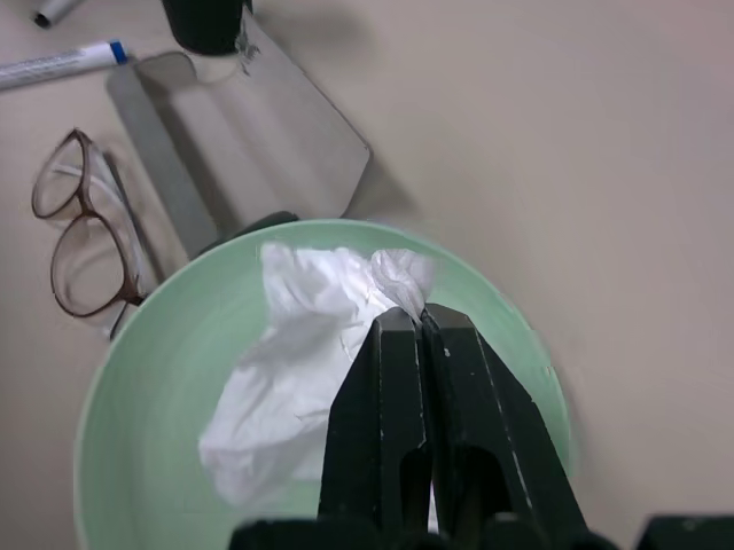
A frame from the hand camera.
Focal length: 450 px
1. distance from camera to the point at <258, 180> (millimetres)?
246 mm.
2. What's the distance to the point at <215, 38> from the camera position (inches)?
11.2 in.
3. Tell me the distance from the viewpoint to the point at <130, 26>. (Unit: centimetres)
29.5 cm.
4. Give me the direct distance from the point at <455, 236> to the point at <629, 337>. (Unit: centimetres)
10.1 cm.
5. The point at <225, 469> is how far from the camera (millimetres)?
139 mm.
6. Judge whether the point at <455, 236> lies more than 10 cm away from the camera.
Yep.
